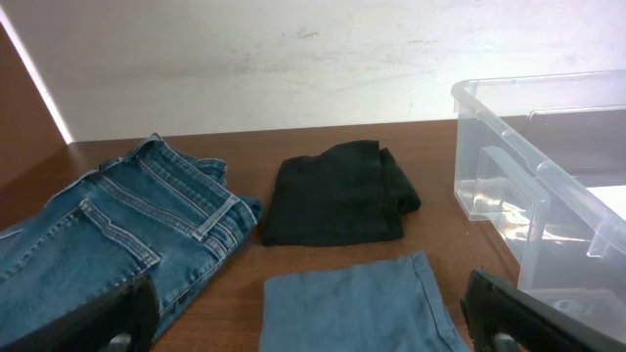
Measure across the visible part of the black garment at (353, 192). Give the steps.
Physical size ≈ 17.9 cm
Edge pixels: (273, 197), (413, 189)
Size in pixels = √((413 − 273)² + (197 − 189)²) = 140 px
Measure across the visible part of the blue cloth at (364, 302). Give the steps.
Physical size ≈ 13.3 cm
Edge pixels: (265, 302), (442, 302)
Size in pixels = 442 − 265 = 177 px
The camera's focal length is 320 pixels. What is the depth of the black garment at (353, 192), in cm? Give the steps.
Depth = focal length × physical size ÷ size in pixels = 320 × 17.9 ÷ 140 = 40.9 cm
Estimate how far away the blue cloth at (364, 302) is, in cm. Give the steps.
Depth = focal length × physical size ÷ size in pixels = 320 × 13.3 ÷ 177 = 24.0 cm
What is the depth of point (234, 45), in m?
0.558
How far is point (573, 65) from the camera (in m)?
0.547
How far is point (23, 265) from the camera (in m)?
0.304
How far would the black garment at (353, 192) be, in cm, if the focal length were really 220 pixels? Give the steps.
Depth = focal length × physical size ÷ size in pixels = 220 × 17.9 ÷ 140 = 28.1 cm
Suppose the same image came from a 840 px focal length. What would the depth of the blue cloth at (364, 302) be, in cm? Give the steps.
Depth = focal length × physical size ÷ size in pixels = 840 × 13.3 ÷ 177 = 63.1 cm
